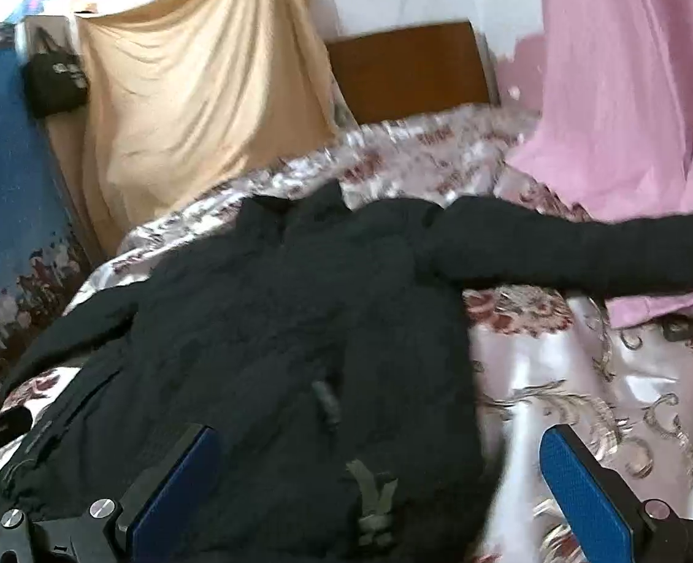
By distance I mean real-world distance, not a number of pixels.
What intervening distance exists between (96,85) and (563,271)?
6.383 feet

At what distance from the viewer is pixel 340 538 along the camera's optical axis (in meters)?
0.147

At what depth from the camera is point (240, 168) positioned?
1.378 metres

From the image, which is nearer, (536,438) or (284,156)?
(536,438)

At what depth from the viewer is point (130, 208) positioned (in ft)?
4.544

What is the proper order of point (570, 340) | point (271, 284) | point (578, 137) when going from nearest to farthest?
point (570, 340), point (271, 284), point (578, 137)

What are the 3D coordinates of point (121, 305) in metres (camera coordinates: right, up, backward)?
(-0.391, -0.032, -0.570)

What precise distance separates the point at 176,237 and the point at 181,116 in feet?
2.694

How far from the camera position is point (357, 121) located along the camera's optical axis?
5.772ft

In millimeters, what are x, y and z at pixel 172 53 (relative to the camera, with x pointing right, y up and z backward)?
(-848, 1115, -1439)

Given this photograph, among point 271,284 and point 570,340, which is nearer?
point 570,340

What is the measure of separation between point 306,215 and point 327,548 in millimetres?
629

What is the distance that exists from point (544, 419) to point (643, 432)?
0.220 ft

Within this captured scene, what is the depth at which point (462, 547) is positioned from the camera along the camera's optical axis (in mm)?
148

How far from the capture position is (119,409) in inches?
12.39

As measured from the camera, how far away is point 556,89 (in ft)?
2.358

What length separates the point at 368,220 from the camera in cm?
60.1
